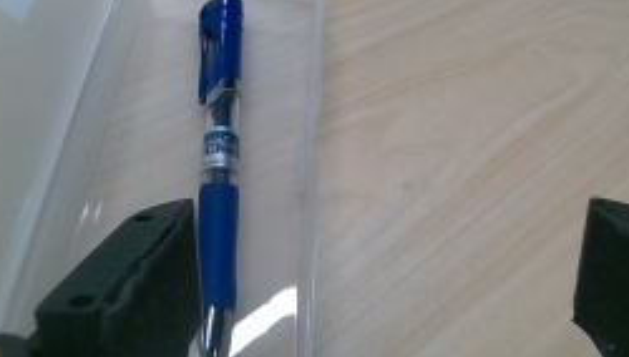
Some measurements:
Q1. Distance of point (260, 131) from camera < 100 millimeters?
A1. No

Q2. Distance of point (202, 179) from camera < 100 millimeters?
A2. No

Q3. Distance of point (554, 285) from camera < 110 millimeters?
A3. No

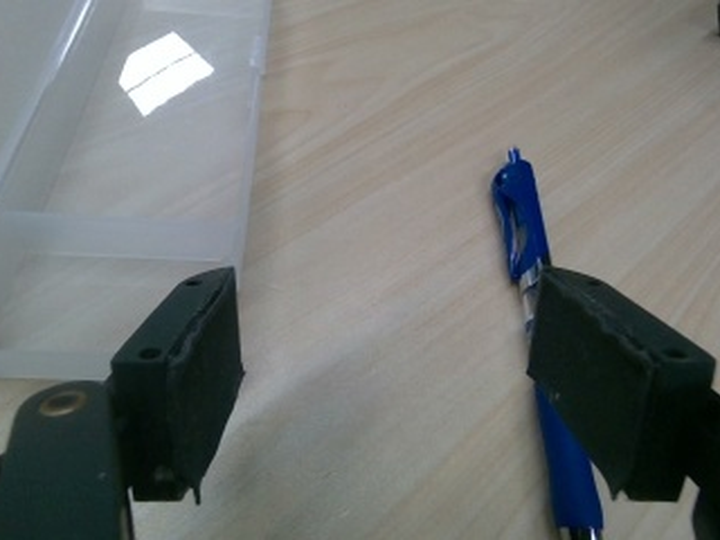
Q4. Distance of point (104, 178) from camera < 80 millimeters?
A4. No

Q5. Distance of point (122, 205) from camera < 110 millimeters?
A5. No

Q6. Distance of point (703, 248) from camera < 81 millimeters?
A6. No

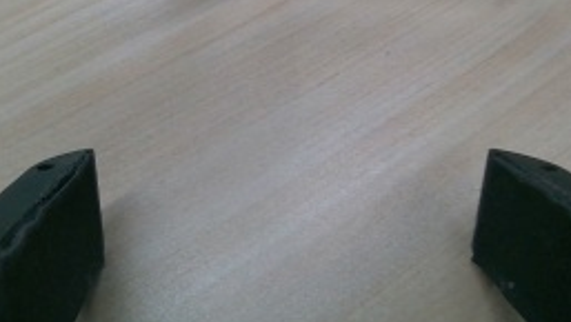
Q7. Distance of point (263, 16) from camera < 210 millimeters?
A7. Yes

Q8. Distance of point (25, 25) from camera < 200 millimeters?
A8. Yes

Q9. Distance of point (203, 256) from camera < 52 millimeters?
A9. No

